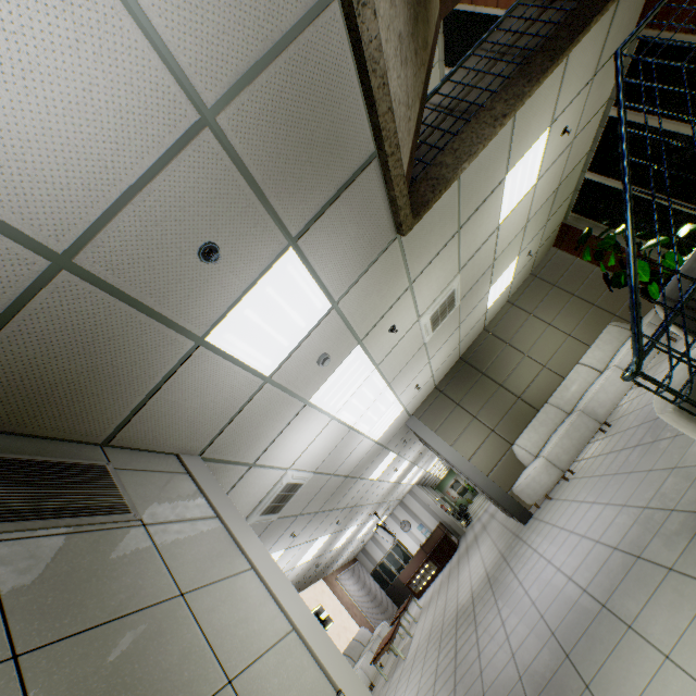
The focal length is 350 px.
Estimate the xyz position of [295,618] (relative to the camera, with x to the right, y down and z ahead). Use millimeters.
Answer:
(-364, 1867, 2404)

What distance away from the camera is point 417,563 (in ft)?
49.3

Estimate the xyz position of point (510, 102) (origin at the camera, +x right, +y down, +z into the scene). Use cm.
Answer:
(173, -261, 371)

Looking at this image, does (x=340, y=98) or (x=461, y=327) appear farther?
(x=461, y=327)

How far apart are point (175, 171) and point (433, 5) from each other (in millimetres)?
4327

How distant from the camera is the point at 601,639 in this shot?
8.51 ft

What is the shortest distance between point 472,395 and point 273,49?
810 centimetres

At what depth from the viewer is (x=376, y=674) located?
418 inches

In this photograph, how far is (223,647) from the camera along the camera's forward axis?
1835 millimetres

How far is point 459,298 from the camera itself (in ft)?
20.1

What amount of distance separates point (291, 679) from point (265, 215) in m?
2.81

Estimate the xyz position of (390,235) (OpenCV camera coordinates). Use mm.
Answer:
(437, -1144, 3537)

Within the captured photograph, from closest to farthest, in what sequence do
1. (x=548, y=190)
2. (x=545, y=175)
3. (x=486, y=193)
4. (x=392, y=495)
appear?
(x=486, y=193) < (x=545, y=175) < (x=548, y=190) < (x=392, y=495)

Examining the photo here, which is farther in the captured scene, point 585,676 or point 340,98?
point 585,676

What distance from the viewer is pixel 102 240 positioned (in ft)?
5.69

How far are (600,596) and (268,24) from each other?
4.72m

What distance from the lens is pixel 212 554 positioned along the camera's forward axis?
7.81ft

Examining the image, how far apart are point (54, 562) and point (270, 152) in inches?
93.1

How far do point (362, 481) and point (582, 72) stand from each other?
892 centimetres

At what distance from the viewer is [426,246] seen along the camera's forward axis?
422 cm

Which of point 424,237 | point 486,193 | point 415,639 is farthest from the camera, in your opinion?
point 415,639

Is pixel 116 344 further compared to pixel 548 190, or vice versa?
pixel 548 190

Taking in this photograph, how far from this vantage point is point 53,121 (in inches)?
54.2
